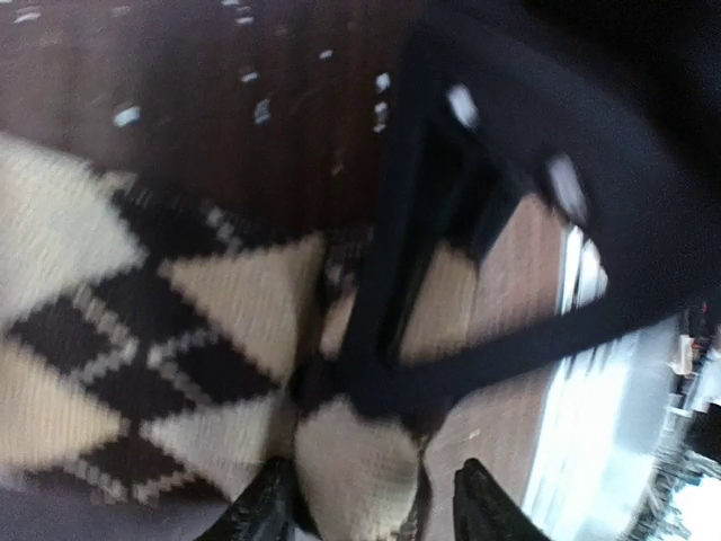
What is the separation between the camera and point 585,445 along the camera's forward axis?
0.746 ft

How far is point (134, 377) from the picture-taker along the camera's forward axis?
7.1 centimetres

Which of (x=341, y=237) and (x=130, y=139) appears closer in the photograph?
(x=130, y=139)

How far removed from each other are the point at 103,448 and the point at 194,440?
23mm

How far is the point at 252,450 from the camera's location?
3.53 inches

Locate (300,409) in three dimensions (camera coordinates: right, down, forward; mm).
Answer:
(-18, 33, 92)

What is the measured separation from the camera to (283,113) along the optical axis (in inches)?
3.19

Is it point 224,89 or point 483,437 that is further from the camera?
point 483,437

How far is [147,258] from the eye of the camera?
69 millimetres

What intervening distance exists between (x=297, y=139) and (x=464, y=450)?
0.131 metres

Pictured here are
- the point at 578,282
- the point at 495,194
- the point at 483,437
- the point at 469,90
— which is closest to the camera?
the point at 469,90

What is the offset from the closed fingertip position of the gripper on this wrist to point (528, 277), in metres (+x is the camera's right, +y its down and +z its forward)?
(0.064, -0.055, 0.053)

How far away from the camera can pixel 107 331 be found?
0.218ft

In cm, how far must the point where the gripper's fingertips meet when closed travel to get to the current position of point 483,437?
7.4

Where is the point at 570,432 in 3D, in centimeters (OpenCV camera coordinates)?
(12.7, 9.5, 20.6)

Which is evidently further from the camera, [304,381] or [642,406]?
[642,406]

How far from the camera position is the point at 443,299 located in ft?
0.254

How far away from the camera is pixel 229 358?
0.273 feet

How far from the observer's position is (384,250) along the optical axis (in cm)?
7.4

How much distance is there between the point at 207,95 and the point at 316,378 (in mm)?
70

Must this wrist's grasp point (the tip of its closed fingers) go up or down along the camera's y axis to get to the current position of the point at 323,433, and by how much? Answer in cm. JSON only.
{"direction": "up", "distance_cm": 1.7}

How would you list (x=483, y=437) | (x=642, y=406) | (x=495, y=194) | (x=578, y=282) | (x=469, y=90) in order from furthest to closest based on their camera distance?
(x=642, y=406) > (x=578, y=282) > (x=483, y=437) > (x=495, y=194) > (x=469, y=90)

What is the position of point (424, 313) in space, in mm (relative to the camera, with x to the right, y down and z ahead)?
(11, 7, 77)

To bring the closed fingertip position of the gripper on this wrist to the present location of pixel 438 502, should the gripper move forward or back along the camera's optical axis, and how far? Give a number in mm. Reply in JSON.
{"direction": "forward", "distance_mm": 47}

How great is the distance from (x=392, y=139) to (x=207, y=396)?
7.0cm

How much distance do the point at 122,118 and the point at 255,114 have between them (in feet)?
0.098

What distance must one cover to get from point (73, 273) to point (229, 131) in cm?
4.5
